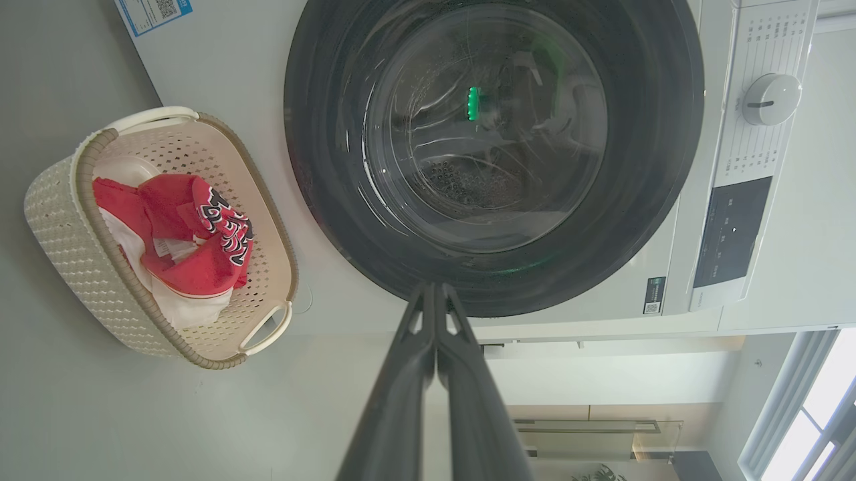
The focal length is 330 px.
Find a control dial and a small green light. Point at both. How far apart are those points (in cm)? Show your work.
Control dial: pixel (774, 94), depth ~ 29.6 cm
Small green light: pixel (473, 89), depth ~ 41.4 cm
Offset across the image ~ 27.5 cm
Depth offset = 41.4 - 29.6 = 11.8 cm
Total distance = sqrt(offset across the image**2 + depth offset**2) = sqrt(27.5**2 + 11.8**2) = 29.9 cm
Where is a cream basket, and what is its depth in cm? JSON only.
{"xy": [174, 137], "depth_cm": 38.3}
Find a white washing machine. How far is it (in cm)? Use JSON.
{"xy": [518, 151], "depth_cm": 42.8}
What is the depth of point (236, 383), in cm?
53.6
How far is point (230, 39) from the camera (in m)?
0.39
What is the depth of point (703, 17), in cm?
28.4
